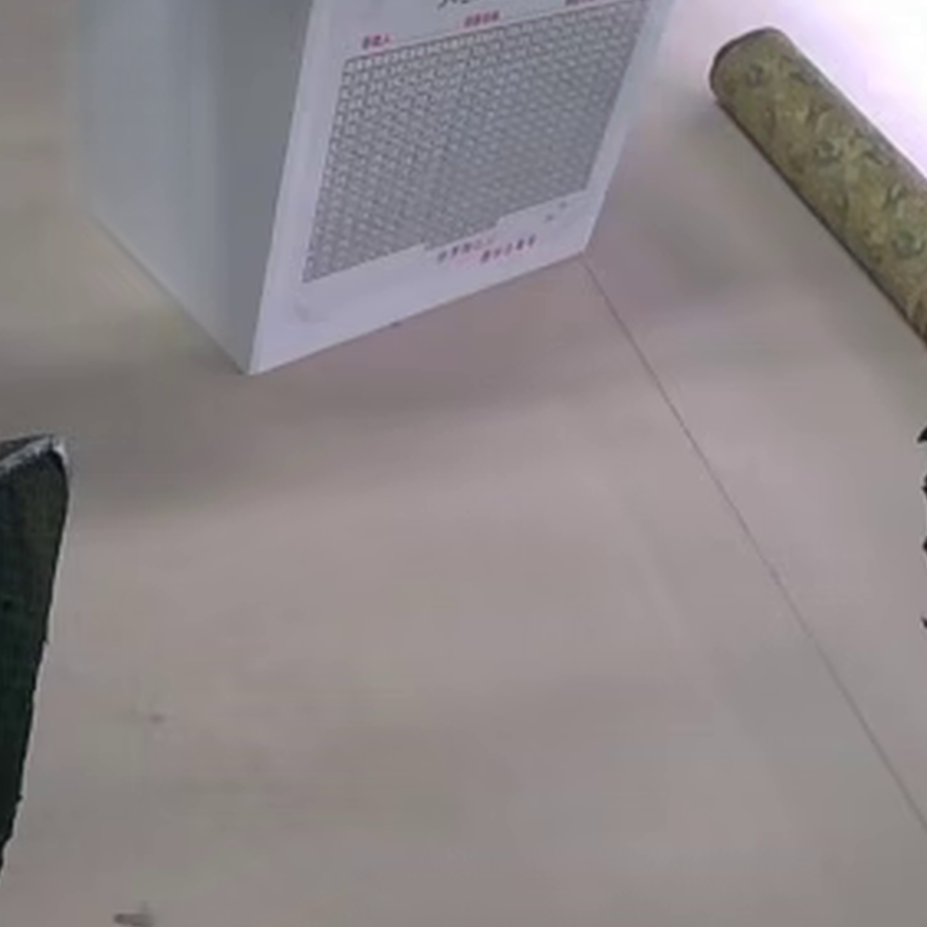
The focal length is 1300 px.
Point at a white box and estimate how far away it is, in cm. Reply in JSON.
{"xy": [353, 126], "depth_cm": 37.1}
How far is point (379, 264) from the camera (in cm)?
41.5
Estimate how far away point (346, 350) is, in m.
0.425
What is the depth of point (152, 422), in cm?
38.4
